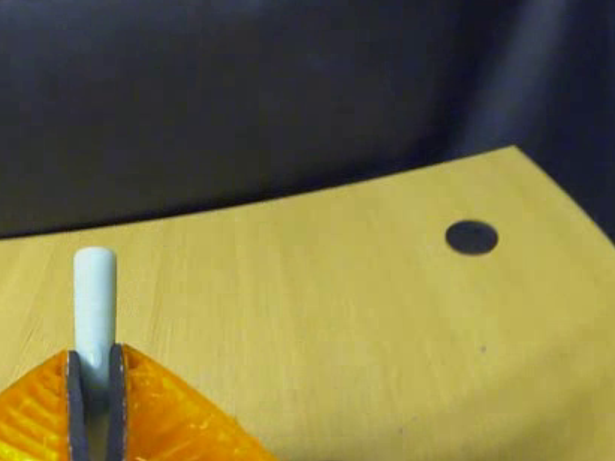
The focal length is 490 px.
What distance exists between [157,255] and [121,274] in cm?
4.5

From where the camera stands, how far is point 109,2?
1.233 feet

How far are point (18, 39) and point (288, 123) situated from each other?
0.302m

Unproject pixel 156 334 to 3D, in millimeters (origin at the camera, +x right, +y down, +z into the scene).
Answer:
(-126, 107, 405)

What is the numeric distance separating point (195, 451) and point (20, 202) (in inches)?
20.19

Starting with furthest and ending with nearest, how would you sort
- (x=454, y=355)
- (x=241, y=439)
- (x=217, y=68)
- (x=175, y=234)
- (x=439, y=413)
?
(x=175, y=234) > (x=217, y=68) > (x=454, y=355) > (x=439, y=413) > (x=241, y=439)

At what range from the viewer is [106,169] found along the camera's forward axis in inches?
19.43

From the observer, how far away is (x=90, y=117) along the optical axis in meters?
0.447

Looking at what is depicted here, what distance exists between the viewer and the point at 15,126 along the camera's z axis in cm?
42.7

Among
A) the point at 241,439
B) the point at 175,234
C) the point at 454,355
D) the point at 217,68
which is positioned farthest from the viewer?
the point at 175,234

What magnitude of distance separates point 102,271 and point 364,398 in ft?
0.887

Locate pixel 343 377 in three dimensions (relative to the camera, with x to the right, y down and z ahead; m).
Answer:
(0.038, 0.128, 0.365)

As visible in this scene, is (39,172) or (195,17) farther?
(39,172)

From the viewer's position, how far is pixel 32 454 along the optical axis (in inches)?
3.12

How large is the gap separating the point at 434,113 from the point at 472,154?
102 millimetres

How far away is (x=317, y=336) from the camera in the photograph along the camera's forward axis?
15.79 inches

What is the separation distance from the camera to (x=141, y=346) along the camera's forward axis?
0.394 meters

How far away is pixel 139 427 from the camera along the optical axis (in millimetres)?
100

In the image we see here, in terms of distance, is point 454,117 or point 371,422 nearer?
point 371,422

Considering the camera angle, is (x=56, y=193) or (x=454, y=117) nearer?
(x=56, y=193)

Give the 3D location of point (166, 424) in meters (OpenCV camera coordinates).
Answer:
(-0.027, 0.052, 0.102)

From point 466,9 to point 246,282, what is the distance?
1.389 ft

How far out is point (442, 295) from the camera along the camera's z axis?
42.3cm
